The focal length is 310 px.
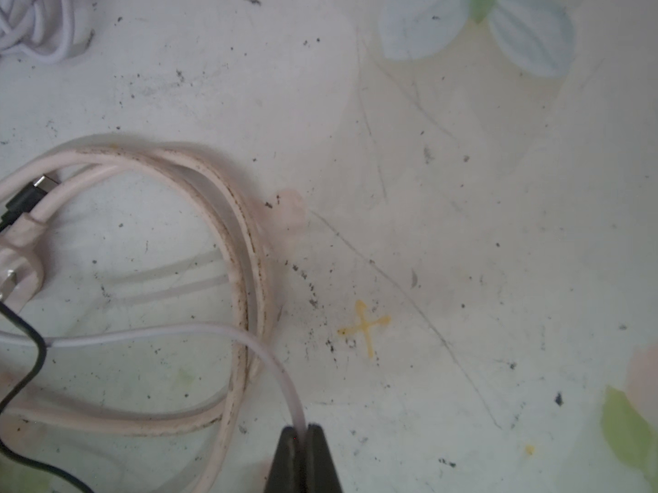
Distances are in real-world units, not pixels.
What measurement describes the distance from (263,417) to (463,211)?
0.14 metres

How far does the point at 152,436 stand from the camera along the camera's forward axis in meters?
0.14

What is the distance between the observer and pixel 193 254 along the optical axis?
0.15 meters

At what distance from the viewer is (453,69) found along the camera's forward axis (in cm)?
15.1

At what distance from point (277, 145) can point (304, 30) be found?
5.1 cm

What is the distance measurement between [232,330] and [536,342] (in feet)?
0.47

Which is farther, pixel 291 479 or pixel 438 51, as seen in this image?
pixel 438 51

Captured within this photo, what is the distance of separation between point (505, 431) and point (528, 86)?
15.1 centimetres

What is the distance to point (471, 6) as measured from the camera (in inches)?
5.96

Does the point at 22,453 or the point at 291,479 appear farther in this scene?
the point at 22,453

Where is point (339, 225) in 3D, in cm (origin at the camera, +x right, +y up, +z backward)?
(0.4, 0.9, -15.0)

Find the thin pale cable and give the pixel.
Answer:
(294, 394)

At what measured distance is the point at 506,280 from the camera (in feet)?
0.50

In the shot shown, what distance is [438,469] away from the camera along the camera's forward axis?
150 mm

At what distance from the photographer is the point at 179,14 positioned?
0.490ft

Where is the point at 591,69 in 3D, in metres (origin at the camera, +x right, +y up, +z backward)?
(0.114, 0.072, -0.152)

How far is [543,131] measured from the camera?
0.15m
